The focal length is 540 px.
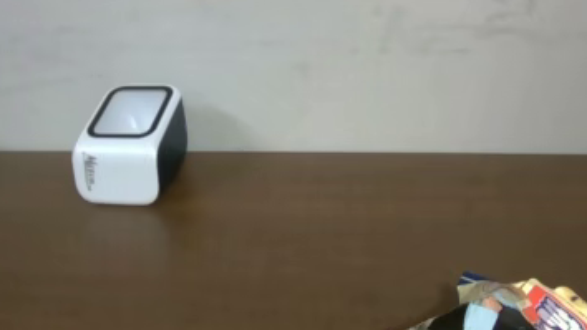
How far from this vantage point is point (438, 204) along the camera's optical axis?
50.6 cm

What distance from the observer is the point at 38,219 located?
52.0cm

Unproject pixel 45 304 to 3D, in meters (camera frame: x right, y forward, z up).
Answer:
(-0.189, 0.398, -0.106)

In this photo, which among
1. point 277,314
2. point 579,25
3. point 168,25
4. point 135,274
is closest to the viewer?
point 277,314

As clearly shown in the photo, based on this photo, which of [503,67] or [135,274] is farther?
[503,67]

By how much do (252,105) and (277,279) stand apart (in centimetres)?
26.8

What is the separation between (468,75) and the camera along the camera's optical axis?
1.886 feet

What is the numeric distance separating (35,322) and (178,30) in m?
0.348

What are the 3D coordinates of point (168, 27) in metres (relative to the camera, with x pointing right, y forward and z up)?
(-0.137, 0.601, 0.150)

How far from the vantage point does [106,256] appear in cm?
45.4

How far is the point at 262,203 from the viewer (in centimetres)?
52.8

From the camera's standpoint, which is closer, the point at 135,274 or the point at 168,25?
the point at 135,274

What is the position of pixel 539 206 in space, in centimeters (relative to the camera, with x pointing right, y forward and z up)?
(22.5, 49.3, -3.8)

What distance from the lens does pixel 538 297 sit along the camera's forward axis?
0.271m

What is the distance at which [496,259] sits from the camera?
42.2 cm

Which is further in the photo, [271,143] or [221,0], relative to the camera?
[271,143]

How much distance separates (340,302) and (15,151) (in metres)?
0.515

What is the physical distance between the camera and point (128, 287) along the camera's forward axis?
1.353 ft

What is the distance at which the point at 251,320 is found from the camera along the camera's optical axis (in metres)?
0.370

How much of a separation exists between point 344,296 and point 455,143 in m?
0.289

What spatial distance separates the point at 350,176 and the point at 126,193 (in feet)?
0.754

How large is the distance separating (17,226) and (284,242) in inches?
10.43

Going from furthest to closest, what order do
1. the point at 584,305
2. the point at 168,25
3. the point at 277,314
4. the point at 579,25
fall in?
the point at 168,25, the point at 579,25, the point at 277,314, the point at 584,305
